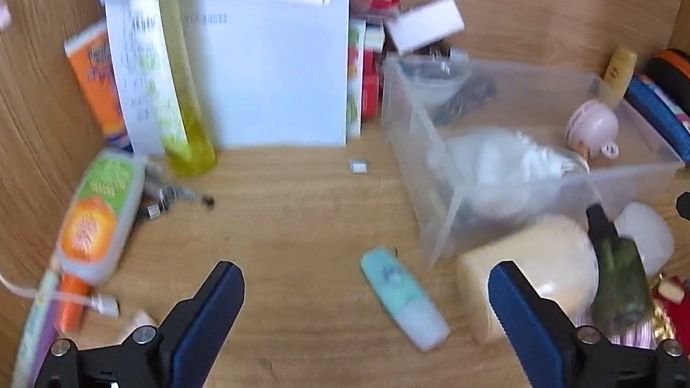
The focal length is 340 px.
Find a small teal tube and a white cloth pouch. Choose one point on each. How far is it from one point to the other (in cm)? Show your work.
Small teal tube: at (402, 305), depth ≈ 18.2 cm
White cloth pouch: at (497, 166), depth ≈ 22.1 cm
Offset in the image plane ≈ 10.7 cm
Depth offset = 22.1 − 18.2 = 3.9 cm
Total distance = √(offset in the image plane² + depth offset²) = √(10.7² + 3.9²) = 11.4 cm
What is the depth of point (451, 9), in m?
0.286
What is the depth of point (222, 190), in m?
0.257
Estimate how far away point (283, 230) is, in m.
0.232
